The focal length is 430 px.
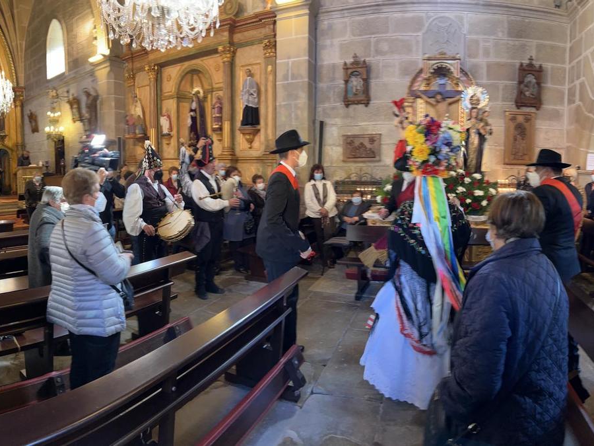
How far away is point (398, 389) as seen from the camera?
282cm

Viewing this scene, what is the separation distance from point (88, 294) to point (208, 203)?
316 cm

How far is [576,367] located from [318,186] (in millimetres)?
4933

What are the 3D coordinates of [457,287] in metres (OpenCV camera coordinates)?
(1.02, 0.41, 2.66)

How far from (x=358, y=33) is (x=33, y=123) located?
15.8m

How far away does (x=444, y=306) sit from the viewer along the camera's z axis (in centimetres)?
271

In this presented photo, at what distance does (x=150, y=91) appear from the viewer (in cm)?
1166

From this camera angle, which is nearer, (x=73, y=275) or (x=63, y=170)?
(x=73, y=275)

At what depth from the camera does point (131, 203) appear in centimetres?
525

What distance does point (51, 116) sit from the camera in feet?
52.7

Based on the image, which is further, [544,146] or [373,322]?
[544,146]

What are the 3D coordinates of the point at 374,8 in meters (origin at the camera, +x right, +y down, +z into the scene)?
(1.57, -4.30, 8.50)

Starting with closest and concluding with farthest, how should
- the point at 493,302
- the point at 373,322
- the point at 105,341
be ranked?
the point at 493,302, the point at 105,341, the point at 373,322

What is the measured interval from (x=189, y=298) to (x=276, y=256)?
7.10ft

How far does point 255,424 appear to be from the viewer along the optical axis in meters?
2.37

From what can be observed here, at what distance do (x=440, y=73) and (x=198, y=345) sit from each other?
799 centimetres

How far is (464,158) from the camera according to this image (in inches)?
316

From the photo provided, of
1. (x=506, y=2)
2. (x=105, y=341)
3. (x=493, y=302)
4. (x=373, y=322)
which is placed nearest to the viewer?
(x=493, y=302)

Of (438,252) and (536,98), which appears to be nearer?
(438,252)

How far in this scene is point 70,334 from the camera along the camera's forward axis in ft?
8.34

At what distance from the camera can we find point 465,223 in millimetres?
2852

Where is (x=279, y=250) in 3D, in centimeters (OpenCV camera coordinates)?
(-14, 23, 364)

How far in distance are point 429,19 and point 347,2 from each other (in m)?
1.69
